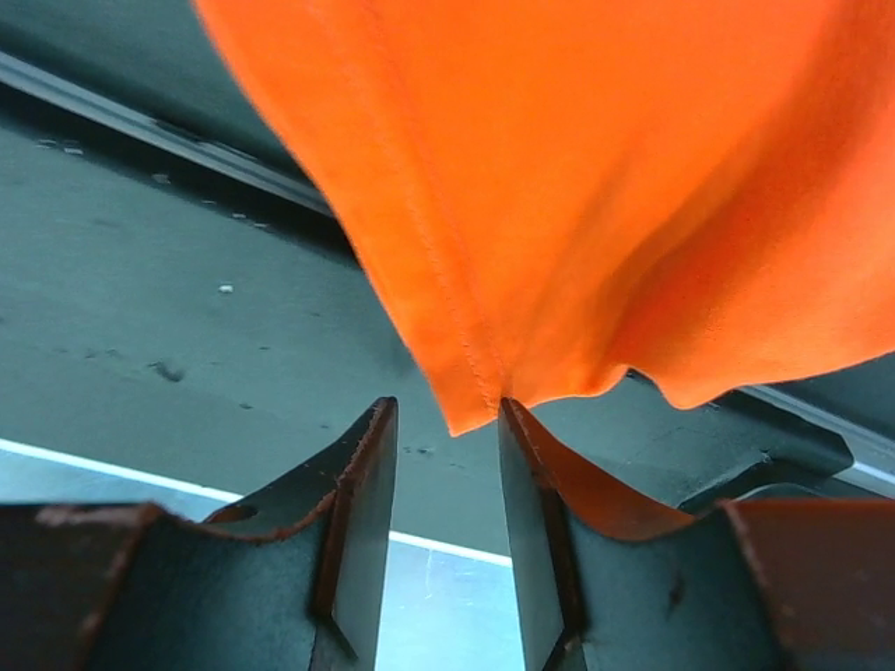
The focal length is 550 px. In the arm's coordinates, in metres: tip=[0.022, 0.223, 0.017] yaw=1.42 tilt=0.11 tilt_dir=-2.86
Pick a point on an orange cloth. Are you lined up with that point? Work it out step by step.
Orange cloth: at (579, 189)
Where the gripper would land: (446, 412)
Gap right in the picture ≈ 0.028 m
Gap up in the picture ≈ 0.062 m
Picture right, in the arm's axes = (cos(yaw), sin(yaw)) = (cos(1.42), sin(1.42)) = (0.150, 0.989)
Picture up, in the arm's axes = (-sin(yaw), cos(yaw)) = (-0.989, 0.150)
Move = gap right × picture right + gap up × picture up = 0.028 × (0.150, 0.989) + 0.062 × (-0.989, 0.150) = (-0.057, 0.037) m
Target = tip + move = (0.022, 0.223) + (-0.057, 0.037) = (-0.035, 0.260) m
Length of the move = √((-0.057)² + 0.037²) = 0.068 m
Lined up (within 0.02 m)? 0.068 ≥ 0.02, so no
